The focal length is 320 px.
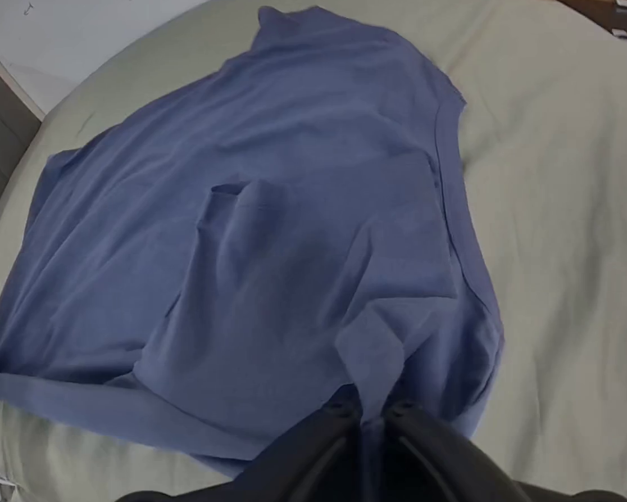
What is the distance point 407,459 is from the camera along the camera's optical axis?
69mm

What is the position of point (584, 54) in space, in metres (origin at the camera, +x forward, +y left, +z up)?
(0.231, -0.302, 0.238)

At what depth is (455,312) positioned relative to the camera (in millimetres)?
157

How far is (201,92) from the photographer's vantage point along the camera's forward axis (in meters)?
0.354

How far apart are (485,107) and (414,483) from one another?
0.902 feet

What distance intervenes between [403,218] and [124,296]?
0.801 ft

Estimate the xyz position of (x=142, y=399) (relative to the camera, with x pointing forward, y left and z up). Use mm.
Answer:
(205, 133, -108)

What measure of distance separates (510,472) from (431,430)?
10.6 cm

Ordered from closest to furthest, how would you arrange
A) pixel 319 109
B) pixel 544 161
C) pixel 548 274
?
pixel 548 274 → pixel 544 161 → pixel 319 109

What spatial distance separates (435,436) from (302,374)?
119mm

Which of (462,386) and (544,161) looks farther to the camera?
(544,161)

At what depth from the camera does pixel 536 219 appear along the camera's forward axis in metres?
0.172

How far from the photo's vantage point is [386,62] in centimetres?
27.6

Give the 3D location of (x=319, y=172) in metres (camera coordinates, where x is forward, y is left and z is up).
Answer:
(0.240, -0.004, 0.059)

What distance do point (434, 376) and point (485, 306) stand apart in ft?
0.158

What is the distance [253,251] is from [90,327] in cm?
18.9

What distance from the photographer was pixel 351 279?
192 mm

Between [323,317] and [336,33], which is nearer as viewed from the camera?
[323,317]

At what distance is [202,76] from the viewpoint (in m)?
0.415

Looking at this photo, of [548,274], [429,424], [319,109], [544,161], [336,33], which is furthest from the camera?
[336,33]

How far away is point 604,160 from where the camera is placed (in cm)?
17.2

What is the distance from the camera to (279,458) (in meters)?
0.068
